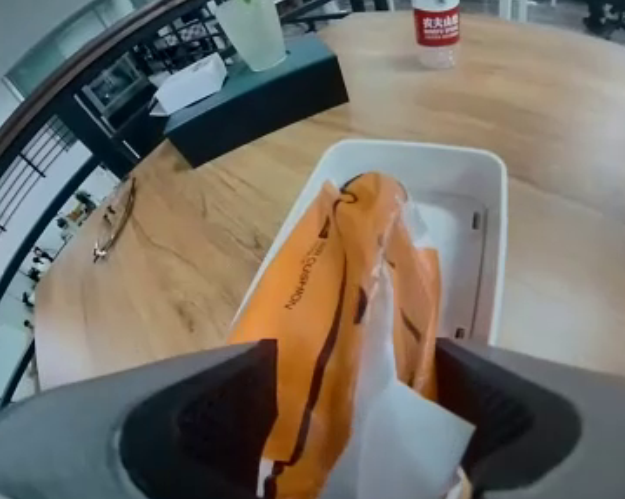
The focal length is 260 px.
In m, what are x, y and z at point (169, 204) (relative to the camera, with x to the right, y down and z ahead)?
(-0.198, -0.058, 0.349)

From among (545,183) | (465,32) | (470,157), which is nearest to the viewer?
(470,157)

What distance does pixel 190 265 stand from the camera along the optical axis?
0.904ft

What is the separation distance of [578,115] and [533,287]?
0.230 meters

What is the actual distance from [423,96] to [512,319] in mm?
279

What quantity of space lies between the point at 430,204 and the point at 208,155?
0.310 metres

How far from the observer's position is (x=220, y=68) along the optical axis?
12.71 inches

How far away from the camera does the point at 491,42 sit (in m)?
0.296

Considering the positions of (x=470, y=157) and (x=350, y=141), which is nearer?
(x=470, y=157)

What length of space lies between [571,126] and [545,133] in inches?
1.54

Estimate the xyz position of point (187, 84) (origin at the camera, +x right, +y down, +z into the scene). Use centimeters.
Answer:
(-18.0, -21.9, 31.1)

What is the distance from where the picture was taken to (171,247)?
302mm

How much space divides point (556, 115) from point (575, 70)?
0.482 ft

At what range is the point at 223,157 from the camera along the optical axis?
14.04 inches

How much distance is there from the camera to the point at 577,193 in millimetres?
153

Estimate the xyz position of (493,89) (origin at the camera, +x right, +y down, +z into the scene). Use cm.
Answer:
(22.2, -19.9, 24.2)

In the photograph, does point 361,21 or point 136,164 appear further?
point 136,164

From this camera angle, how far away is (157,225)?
0.336m

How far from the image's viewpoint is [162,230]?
0.325 meters

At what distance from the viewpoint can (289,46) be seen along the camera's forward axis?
1.113ft

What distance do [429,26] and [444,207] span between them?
27.1 centimetres

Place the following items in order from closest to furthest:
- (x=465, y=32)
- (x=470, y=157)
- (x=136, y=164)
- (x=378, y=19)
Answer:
(x=470, y=157) → (x=465, y=32) → (x=378, y=19) → (x=136, y=164)

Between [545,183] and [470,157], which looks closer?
[470,157]
